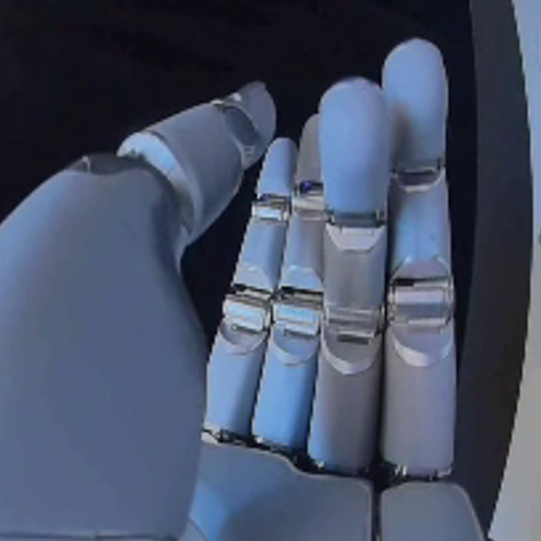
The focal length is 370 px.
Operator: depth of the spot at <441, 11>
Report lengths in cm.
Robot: About 75.4 cm.
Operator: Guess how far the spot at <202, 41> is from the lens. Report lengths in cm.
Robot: About 72.4 cm.
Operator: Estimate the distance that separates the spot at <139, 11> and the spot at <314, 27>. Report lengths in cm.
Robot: About 41.3 cm.
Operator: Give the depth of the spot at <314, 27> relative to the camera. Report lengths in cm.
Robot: About 73.4 cm.
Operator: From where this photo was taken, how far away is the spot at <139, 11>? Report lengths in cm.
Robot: About 73.9 cm.
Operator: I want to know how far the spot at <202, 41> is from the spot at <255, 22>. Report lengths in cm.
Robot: About 12.3 cm.
